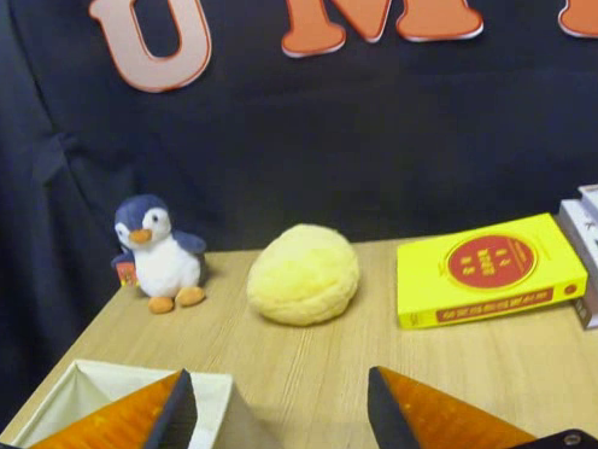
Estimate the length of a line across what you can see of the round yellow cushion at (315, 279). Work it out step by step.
Actual size: about 14.6 cm
Edge pixels: (256, 260), (354, 292)
Apparent size = sqrt((354 - 256)^2 + (292 - 260)^2) = 103 px
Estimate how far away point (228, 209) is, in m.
0.894
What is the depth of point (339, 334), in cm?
52.2
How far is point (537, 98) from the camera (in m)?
0.550
